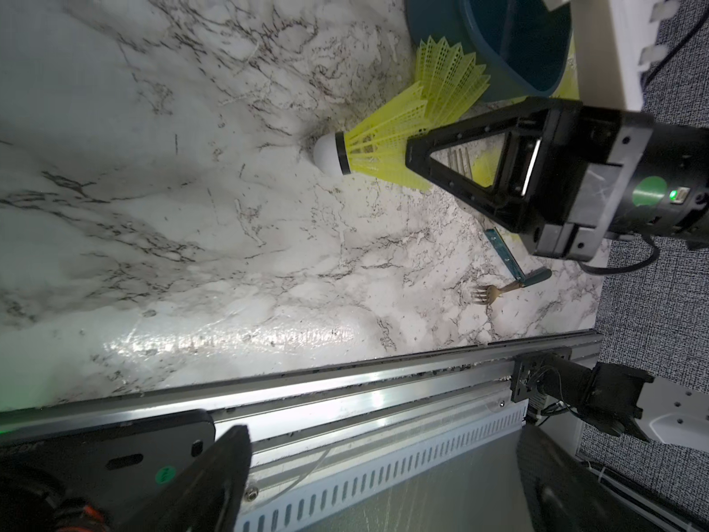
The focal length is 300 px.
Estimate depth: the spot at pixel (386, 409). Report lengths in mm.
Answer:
Estimated at 298 mm.
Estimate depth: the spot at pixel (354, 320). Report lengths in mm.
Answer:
Estimated at 260 mm.
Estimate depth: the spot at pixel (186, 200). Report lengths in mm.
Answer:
Estimated at 182 mm.
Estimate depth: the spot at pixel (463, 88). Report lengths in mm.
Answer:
Estimated at 224 mm.
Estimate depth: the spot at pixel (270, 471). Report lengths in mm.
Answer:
Estimated at 237 mm.
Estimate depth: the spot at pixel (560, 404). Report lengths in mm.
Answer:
Estimated at 461 mm.
